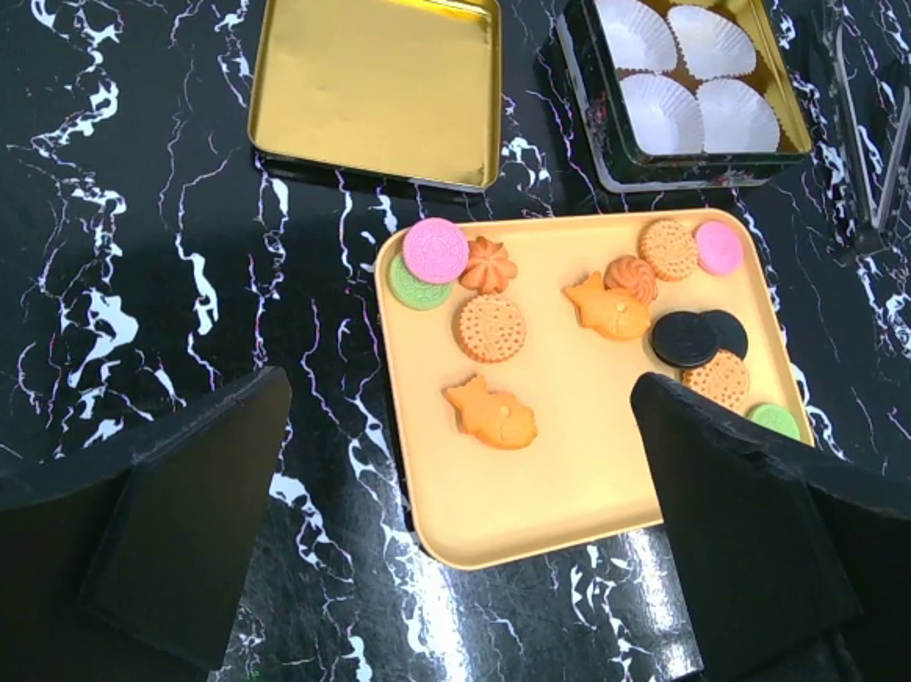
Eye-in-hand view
Suppose a caption reads 'the pink disc at (x=434, y=244) appears on the right side of the orange cookie at (x=667, y=247)'. Is the caption in error? yes
In which direction, leftward or rightward from the camera, would a sideways sweep of the pink disc at (x=434, y=244) bring it into contact with the orange cookie at (x=667, y=247)? rightward
